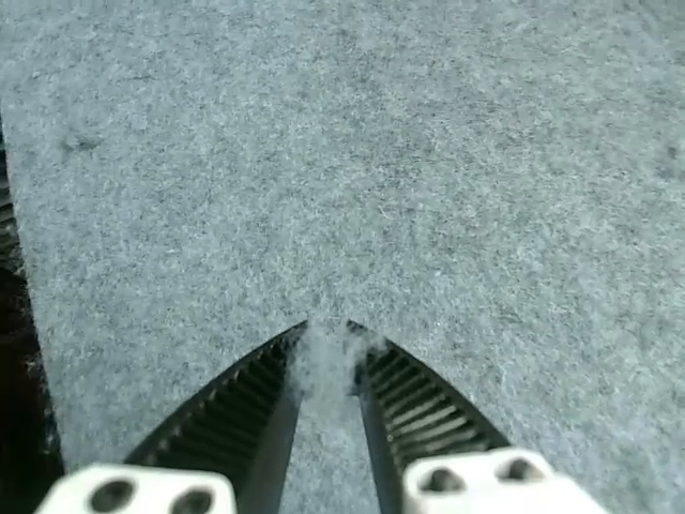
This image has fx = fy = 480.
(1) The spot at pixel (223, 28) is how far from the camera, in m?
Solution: ~0.246m
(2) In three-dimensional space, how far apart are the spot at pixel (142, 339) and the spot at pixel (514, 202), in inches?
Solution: ~6.1in
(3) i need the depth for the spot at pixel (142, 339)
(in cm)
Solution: ~18.7cm
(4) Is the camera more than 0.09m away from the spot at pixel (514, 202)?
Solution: yep
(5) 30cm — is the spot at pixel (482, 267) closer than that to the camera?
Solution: yep
